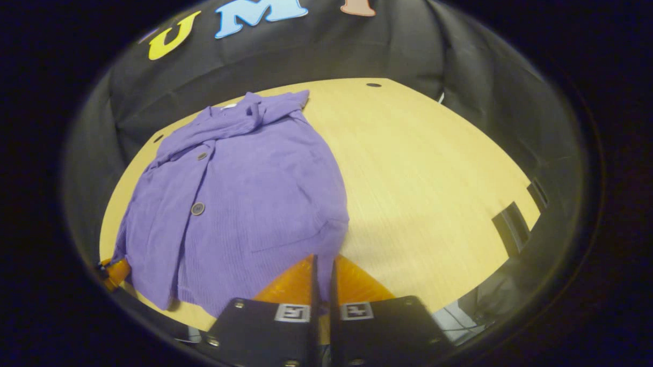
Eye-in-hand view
What depth would a depth sensor at the camera report for the spot at (246,158)? (Unit: centimetres) Tell me briefly.
That's 24.5 cm.

Given 83 cm, is the spot at (263,90) nearer the camera than that?
yes

What is the distance between the camera and the garment located at (247,193)? (Unit: centimetres) Tell me briefly.
The camera is 19.8 cm from the garment located at (247,193).

